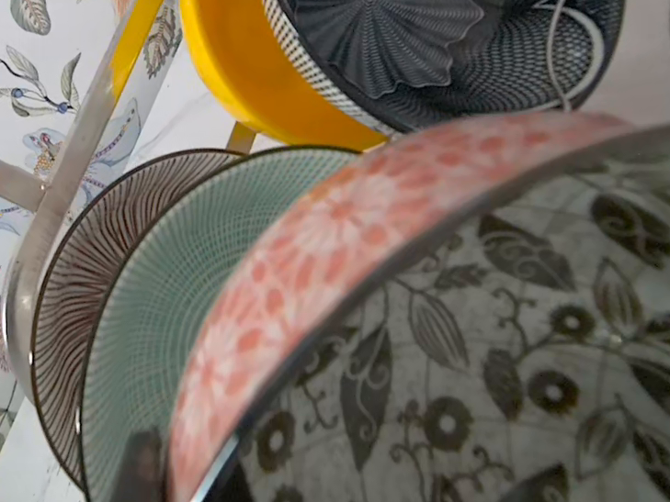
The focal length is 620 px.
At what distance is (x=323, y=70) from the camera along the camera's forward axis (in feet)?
0.524

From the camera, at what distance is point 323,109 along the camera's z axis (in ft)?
0.736

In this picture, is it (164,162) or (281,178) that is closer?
(281,178)

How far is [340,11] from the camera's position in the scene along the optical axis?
21.2cm

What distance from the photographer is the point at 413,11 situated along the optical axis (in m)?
0.221

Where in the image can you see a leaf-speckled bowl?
[554,404]

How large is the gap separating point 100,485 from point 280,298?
0.276ft

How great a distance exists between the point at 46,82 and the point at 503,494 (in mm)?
679

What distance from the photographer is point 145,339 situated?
142 millimetres

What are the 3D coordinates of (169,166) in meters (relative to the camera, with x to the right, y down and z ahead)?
(-0.054, -0.025, 0.195)

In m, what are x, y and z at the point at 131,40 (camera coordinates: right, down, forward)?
(-0.085, -0.083, 0.241)

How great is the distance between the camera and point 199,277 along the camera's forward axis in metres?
0.147

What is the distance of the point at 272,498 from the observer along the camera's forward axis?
122 mm

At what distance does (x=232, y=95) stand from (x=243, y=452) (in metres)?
0.150

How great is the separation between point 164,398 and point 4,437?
684 millimetres

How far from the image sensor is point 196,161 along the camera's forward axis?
0.656 feet
